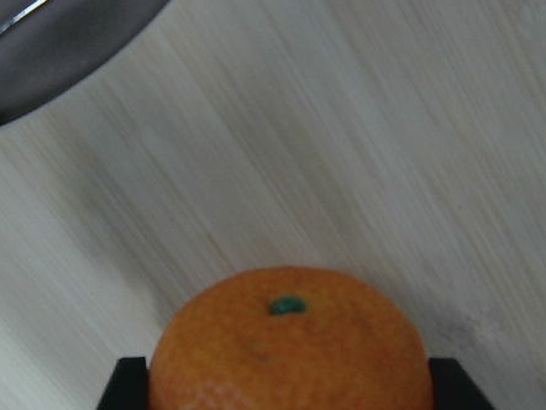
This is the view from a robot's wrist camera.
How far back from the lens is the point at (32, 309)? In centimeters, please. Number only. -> 17.6
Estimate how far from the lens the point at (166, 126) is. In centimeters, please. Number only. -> 15.4
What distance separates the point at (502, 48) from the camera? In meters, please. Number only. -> 0.146
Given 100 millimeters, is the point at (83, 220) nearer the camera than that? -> Nope
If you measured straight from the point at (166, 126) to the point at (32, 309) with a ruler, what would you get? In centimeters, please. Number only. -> 7.4
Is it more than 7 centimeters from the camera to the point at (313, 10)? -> Yep
